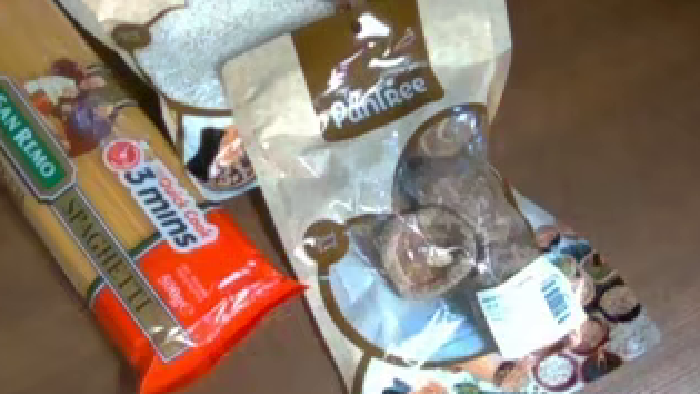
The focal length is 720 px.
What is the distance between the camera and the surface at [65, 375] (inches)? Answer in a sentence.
The estimated depth of the surface at [65, 375] from the camera is 14.0 in.

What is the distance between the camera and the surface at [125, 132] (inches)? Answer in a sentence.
The estimated depth of the surface at [125, 132] from the camera is 14.8 in.

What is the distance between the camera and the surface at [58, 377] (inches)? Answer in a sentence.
The estimated depth of the surface at [58, 377] from the camera is 14.0 in.

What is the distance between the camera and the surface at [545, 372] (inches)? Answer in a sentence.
The estimated depth of the surface at [545, 372] from the camera is 14.7 in.

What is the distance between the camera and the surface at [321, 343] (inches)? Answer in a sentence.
The estimated depth of the surface at [321, 343] from the camera is 14.8 in.

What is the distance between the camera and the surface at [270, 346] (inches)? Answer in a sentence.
The estimated depth of the surface at [270, 346] from the camera is 14.7 in.

